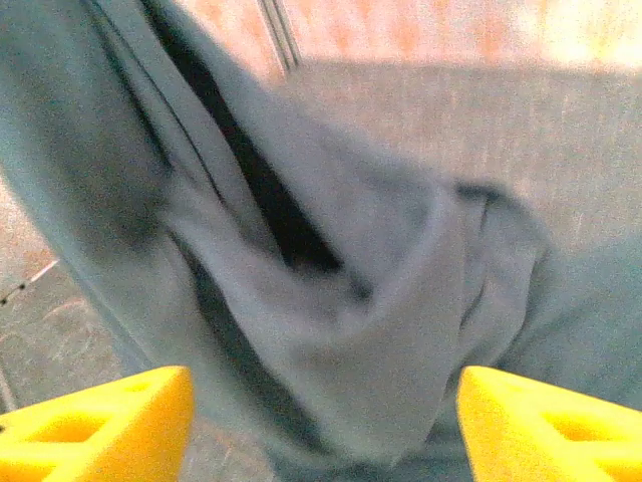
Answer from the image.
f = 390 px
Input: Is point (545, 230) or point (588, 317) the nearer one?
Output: Point (588, 317).
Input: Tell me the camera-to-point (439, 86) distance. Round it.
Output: Somewhere near 57 cm.
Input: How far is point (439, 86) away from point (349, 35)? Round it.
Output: It's about 24 cm.
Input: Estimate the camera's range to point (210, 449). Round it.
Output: Around 31 cm.
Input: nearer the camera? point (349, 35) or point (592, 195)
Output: Should be point (592, 195).
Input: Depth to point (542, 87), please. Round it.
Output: Depth: 50 cm.
